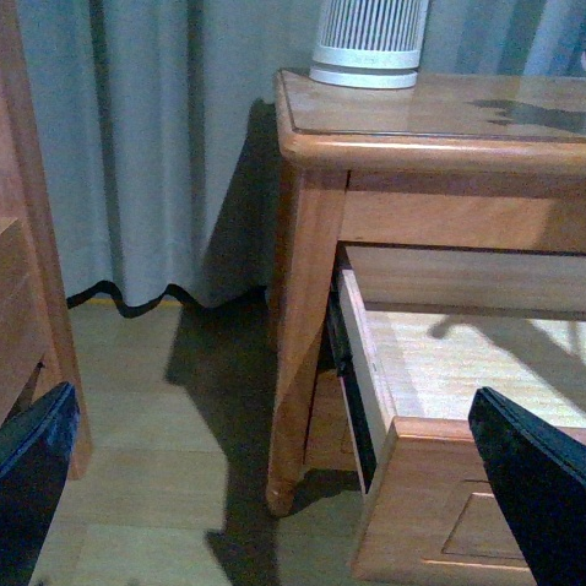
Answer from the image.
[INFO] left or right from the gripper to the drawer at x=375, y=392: right
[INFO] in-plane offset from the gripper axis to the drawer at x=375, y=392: right 7.3cm, down 10.8cm
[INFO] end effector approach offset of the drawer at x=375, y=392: 13.0cm
